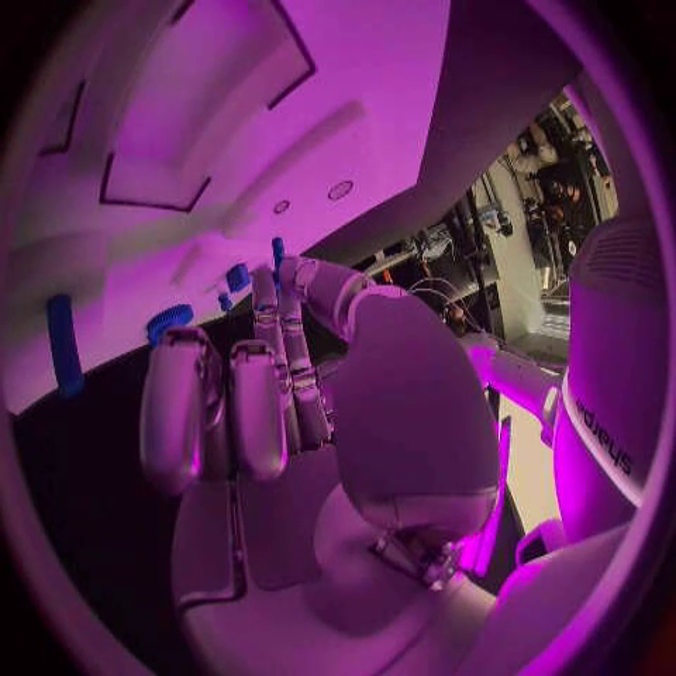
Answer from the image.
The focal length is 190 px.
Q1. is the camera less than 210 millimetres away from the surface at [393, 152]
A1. Yes

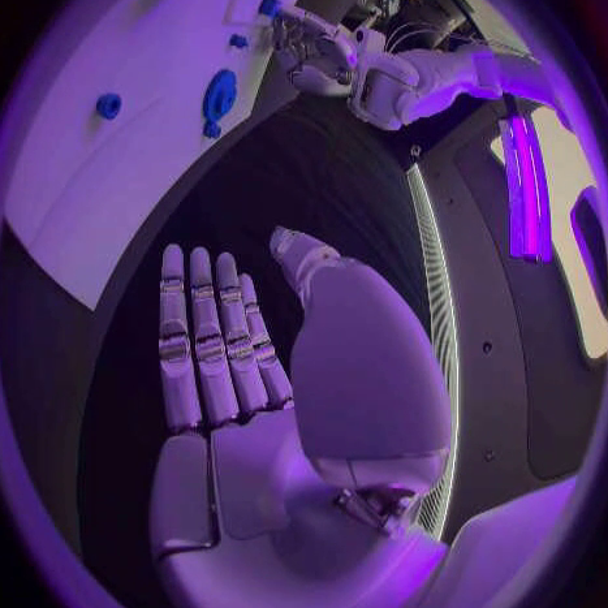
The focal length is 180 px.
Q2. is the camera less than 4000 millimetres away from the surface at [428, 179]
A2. Yes

